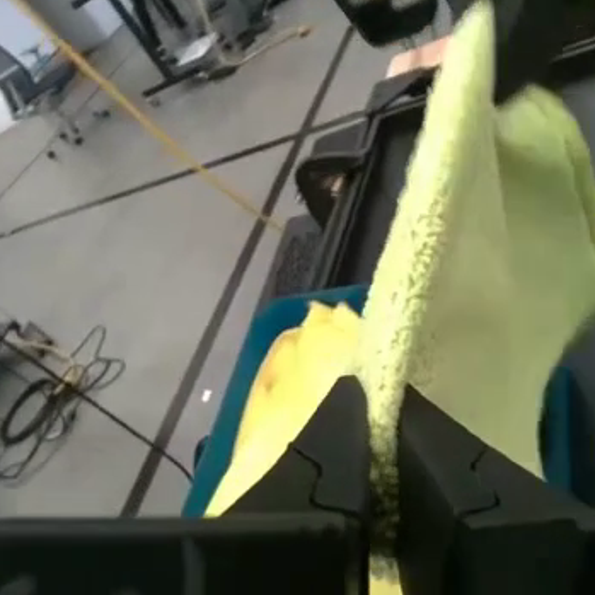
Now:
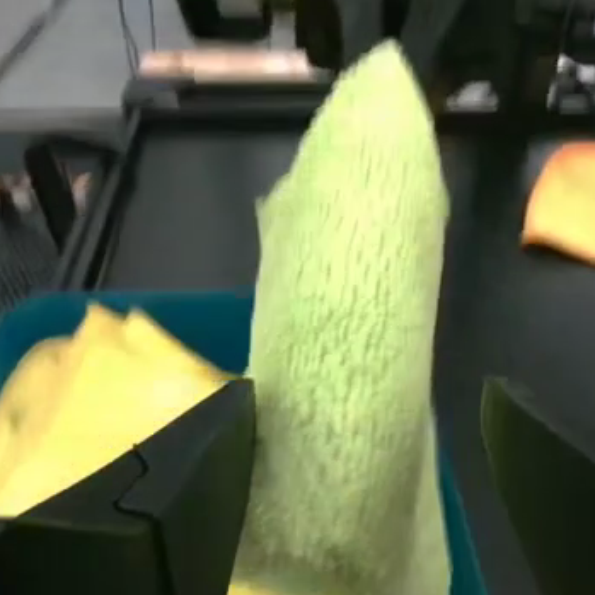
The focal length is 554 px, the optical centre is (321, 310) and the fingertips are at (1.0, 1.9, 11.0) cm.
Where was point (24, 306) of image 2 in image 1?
[270, 308]
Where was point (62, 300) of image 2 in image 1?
[292, 301]
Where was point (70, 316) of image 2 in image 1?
[300, 311]
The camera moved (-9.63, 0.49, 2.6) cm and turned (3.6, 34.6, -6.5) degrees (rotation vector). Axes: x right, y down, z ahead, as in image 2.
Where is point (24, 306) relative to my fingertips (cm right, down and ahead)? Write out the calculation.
In image 1: (270, 308)
Lens distortion: small
With the camera's turn undone = (270, 308) rotated by (-3.6, -34.6, 6.5) degrees = (-143, 318)
Shift in x = -143 − 24 = -167 px
Pixels from centre = -143 − 321 = -464 px
Depth = (focal length × move right − pixels from centre × move ahead) ÷ shift = (554 × (-9.63) − (-464) × 2.6) ÷ (-167) = (-5335.02 − (-1206.4)) ÷ (-167) = -4128.62 ÷ (-167) = 24.7 cm
Right of the camera ≈ -13.4 cm
Down from the camera ≈ -0.2 cm
From the fingertips = (right, down, depth) − fingertips = (-13.4, -0.2, 24.7) − (1.0, 1.9, 11.0) = (-14.4, -2.1, 13.7) cm
Between the fingers? no
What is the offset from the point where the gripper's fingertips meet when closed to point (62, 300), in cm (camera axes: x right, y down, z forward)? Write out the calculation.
In image 1: (292, 301)
Lens distortion: small
With the camera's turn undone = (292, 301) rotated by (-3.6, -34.6, 6.5) degrees = (-106, 312)
Shift in x = -106 − 62 = -168 px
Pixels from centre = -106 − 321 = -427 px
Depth = (focal length × move right − pixels from centre × move ahead) ÷ shift = (554 × (-9.63) − (-427) × 2.6) ÷ (-168) = (-5335.02 − (-1110.2)) ÷ (-168) = -4224.82 ÷ (-168) = 25.1 cm
Right of the camera = (x − centre x) × depth ÷ focal length = (62 − 321) × 25.1 ÷ 554 = -11.7 cm
Down from the camera = (y − centre y) × depth ÷ focal length = (300 − 310) × 25.1 ÷ 554 = -0.5 cm
From the fingertips = (right, down, depth) − fingertips = (-11.7, -0.5, 25.1) − (1.0, 1.9, 11.0) = (-12.7, -2.4, 14.1) cm
Between the fingers? no
